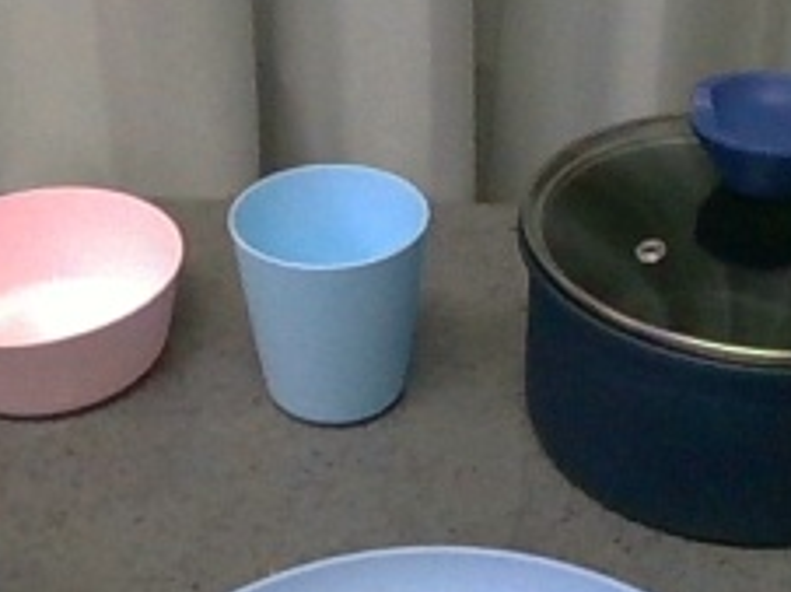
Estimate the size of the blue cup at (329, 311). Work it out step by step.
Real span ~ 10.5 cm
Edges: (329, 166), (329, 422)
Span in pixels = 422 - 166 = 256 px
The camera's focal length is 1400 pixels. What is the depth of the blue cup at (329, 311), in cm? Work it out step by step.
Depth = focal length * real span / span in pixels = 1400 * 10.5 / 256 = 57.4 cm
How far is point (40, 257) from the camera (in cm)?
62.8
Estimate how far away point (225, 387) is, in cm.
58.6
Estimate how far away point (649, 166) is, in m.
0.562
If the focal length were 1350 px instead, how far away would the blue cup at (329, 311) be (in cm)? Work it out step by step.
Depth = focal length * real span / span in pixels = 1350 * 10.5 / 256 = 55.4 cm
